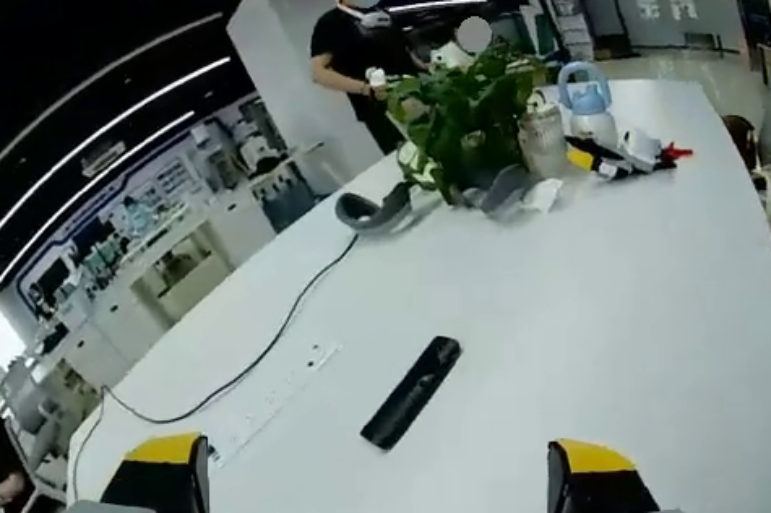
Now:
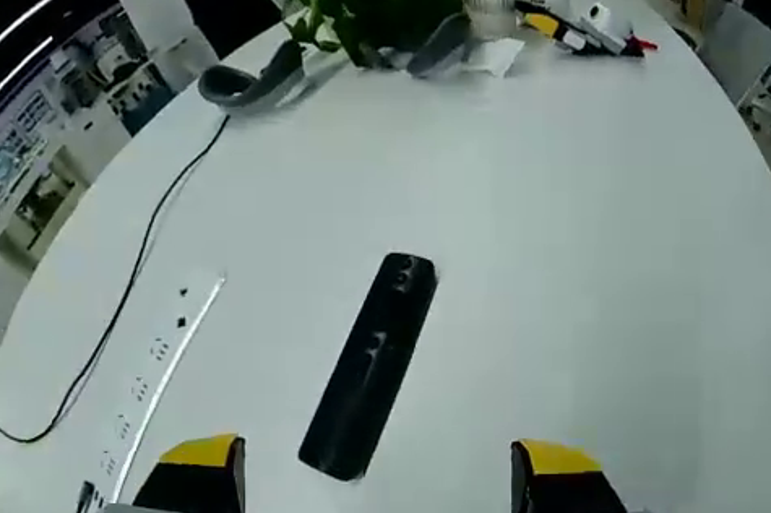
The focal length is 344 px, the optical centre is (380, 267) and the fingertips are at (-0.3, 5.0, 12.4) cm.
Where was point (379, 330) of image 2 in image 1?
[424, 375]
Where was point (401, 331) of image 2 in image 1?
[433, 380]
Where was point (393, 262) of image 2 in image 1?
[438, 341]
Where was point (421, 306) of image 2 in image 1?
[446, 368]
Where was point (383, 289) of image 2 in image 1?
[429, 355]
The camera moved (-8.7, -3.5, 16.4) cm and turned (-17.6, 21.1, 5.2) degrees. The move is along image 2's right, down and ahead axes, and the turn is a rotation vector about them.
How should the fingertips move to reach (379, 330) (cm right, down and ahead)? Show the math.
In image 1: (424, 375)
Lens distortion: small
Without the rotation = (424, 375) rotated by (17.6, -21.1, -5.2) degrees = (300, 267)
Disparity in x = 300 - 379 = -79 px
Pixels from centre = 300 - 380 = -80 px
Depth = (focal length × move right - pixels from centre × move ahead) / disparity = (344 × (-8.7) - (-80) × 16.4) / (-79) = (-2992.8 - (-1312)) / (-79) = -1680.8 / (-79) = 21.3 cm
Right of the camera = (x - centre x) × depth / focal length = (379 - 380) × 21.3 / 344 = -0.1 cm
Down from the camera = (y - centre y) × depth / focal length = (330 - 267) × 21.3 / 344 = 3.9 cm
From the fingertips = (right, down, depth) - fingertips = (-0.1, 3.9, 21.3) - (-0.3, 5.0, 12.4) = (0.2, -1.1, 8.9) cm
Between the fingers? no
